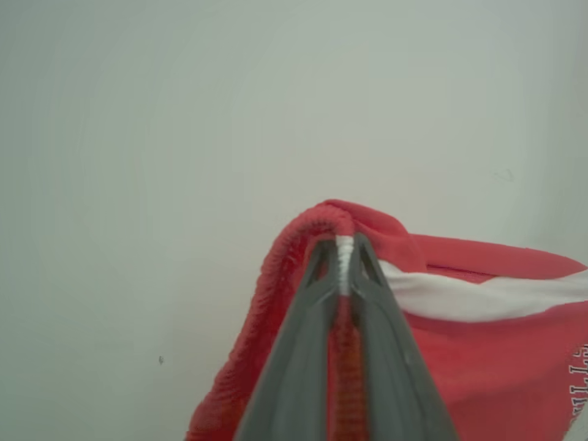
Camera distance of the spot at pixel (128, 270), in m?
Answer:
0.277
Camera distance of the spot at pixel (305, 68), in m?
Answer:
0.325
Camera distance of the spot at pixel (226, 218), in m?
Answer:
0.307
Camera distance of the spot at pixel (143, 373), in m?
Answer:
0.289
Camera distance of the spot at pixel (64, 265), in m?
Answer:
0.259
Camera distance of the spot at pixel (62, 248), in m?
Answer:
0.257
